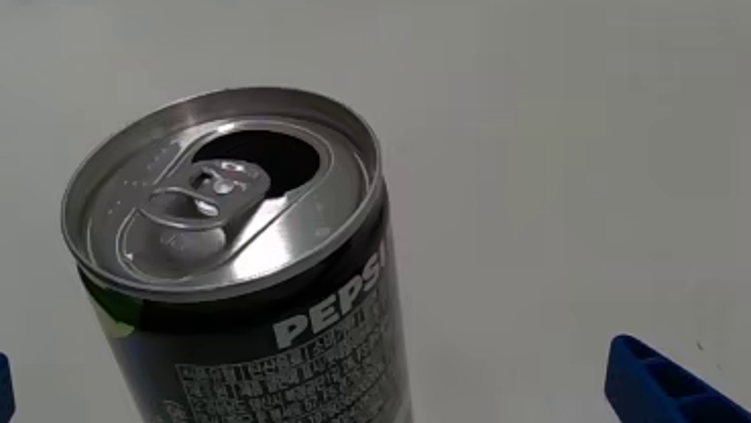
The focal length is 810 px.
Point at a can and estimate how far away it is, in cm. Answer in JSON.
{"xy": [251, 291], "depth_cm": 10.6}
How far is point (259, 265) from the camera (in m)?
0.110
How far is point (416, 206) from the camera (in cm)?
26.5
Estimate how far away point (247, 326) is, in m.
0.108
